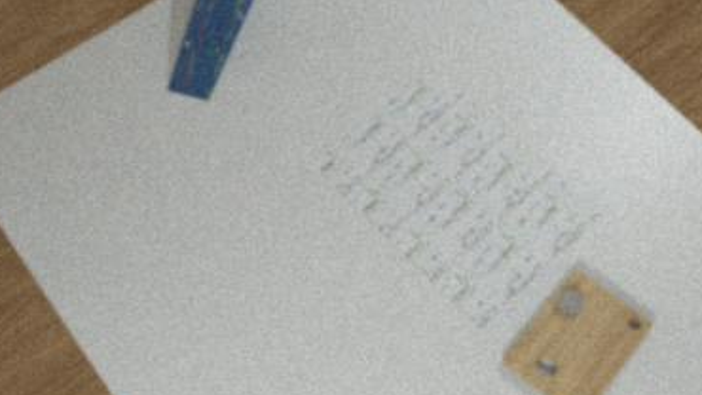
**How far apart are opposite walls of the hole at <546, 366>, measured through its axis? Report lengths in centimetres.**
Around 2.5 cm

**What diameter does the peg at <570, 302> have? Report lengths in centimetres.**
Around 2.8 cm

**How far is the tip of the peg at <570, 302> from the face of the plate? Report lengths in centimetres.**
Around 0.7 cm

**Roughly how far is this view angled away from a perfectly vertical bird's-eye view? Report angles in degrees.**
Around 26°

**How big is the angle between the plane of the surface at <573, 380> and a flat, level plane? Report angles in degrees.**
Around 0°

